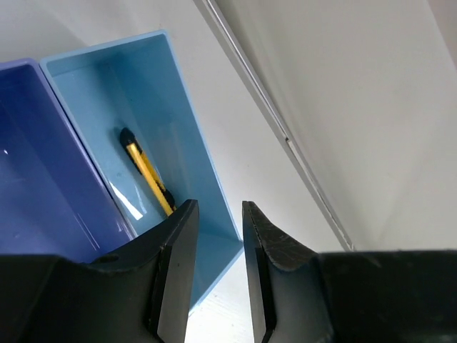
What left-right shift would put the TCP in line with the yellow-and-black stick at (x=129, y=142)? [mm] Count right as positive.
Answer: -72
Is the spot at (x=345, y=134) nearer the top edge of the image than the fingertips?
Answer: yes
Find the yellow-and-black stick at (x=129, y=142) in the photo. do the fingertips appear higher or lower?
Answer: lower
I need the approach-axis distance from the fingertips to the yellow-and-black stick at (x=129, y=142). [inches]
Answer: 3.0
